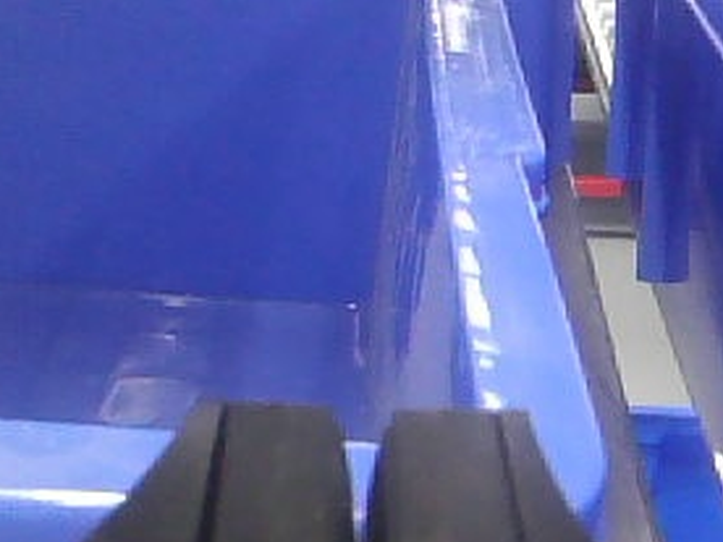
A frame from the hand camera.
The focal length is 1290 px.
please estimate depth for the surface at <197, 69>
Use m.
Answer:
0.49 meters
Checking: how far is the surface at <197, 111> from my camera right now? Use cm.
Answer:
50 centimeters
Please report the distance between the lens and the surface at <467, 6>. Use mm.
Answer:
371 millimeters
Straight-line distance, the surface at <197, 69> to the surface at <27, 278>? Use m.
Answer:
0.11 meters
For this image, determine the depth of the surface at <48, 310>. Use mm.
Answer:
494 millimeters
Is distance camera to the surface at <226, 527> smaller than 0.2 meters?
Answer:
yes
